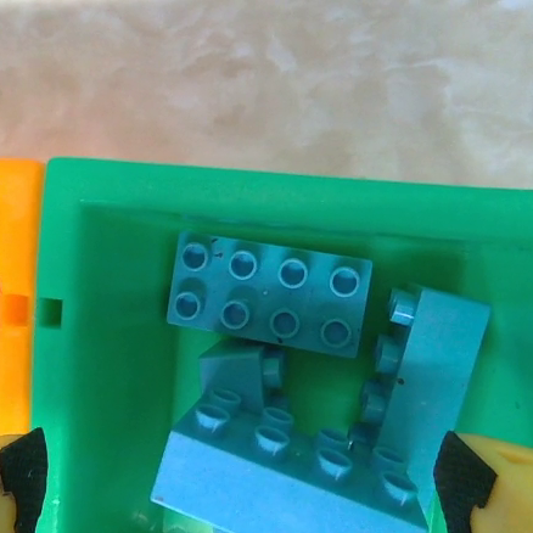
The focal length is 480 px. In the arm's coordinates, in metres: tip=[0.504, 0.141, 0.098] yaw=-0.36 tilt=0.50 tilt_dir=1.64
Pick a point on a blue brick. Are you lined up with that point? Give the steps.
Blue brick: pixel (269, 293)
Where the gripper would land: (268, 407)
Offset right in the picture ≈ -0.003 m
Offset up in the picture ≈ 0.030 m
Picture right, in the arm's axes = (cos(yaw), sin(yaw)) = (cos(-0.36), sin(-0.36)) = (0.936, -0.352)
Picture up, in the arm's axes = (-sin(yaw), cos(yaw)) = (0.352, 0.936)
Move = offset right × picture right + offset up × picture up = -0.003 × (0.936, -0.352) + 0.030 × (0.352, 0.936) = (0.008, 0.029) m
Goal = tip + move = (0.504, 0.141) + (0.008, 0.029) = (0.512, 0.170) m
Length of the move = √(0.008² + 0.029²) = 0.030 m
Lined up (within 0.02 m)? 0.030 ≥ 0.02, so no
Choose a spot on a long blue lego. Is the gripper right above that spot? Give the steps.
Long blue lego: pixel (304, 498)
Where the gripper would land: (268, 407)
Offset right in the picture ≈ 0.011 m
Offset up in the picture ≈ -0.016 m
Picture right, in the arm's axes = (cos(yaw), sin(yaw)) = (cos(-0.36), sin(-0.36)) = (0.936, -0.352)
Picture up, in the arm's axes = (-sin(yaw), cos(yaw)) = (0.352, 0.936)
Move = offset right × picture right + offset up × picture up = 0.011 × (0.936, -0.352) + (-0.016) × (0.352, 0.936) = (0.005, -0.019) m
Goal = tip + move = (0.504, 0.141) + (0.005, -0.019) = (0.509, 0.122) m
Length of the move = √(0.005² + (-0.019)²) = 0.01965 m
Lined up (within 0.02 m)? 0.01965 < 0.02, so yes
